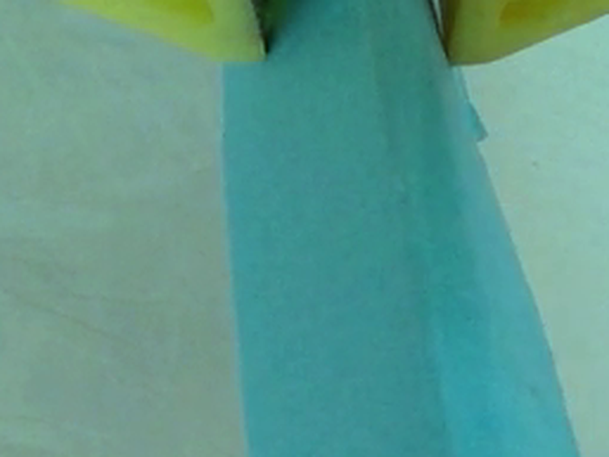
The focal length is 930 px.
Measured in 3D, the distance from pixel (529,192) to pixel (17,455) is 22 cm.
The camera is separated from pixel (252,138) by 9 cm.
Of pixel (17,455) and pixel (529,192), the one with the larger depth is pixel (17,455).
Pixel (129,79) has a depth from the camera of 29 cm.
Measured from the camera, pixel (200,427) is 31 cm away.
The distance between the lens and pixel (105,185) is 29 cm.
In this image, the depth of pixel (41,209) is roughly 29 cm.
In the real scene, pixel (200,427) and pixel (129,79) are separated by 11 cm, point to point.
